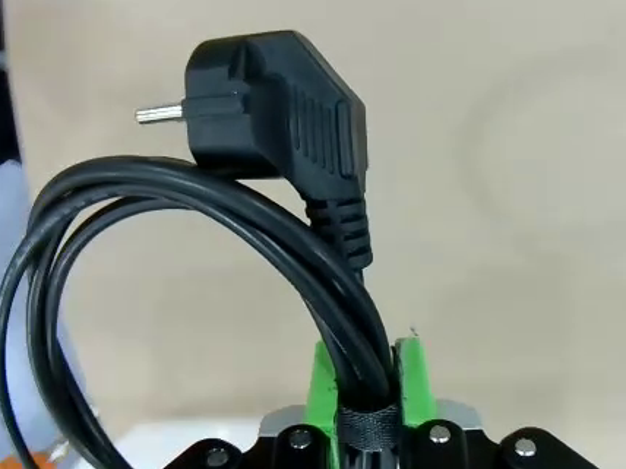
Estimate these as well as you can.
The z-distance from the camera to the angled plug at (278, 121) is 0.117 meters.
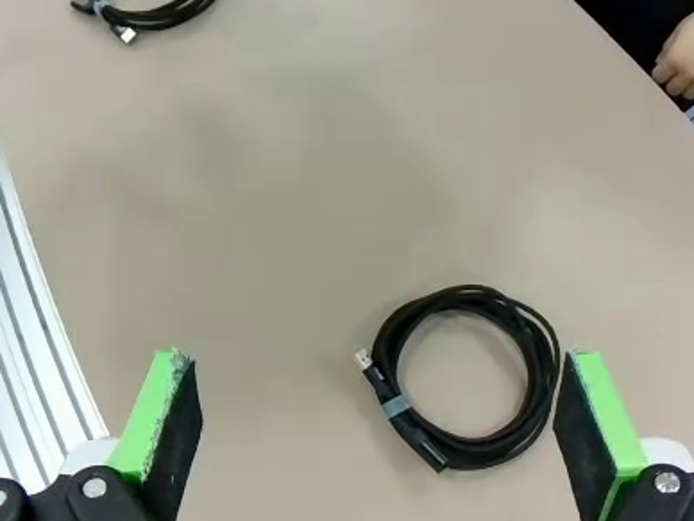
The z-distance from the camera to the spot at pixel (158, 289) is 0.482 meters.
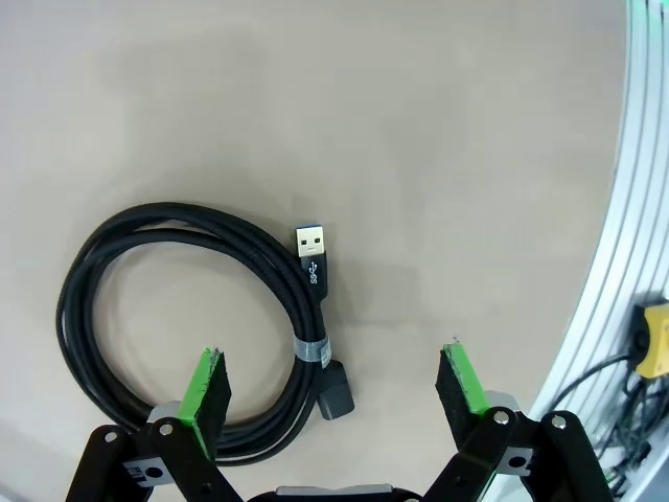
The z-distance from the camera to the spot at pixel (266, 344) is 0.185 meters.
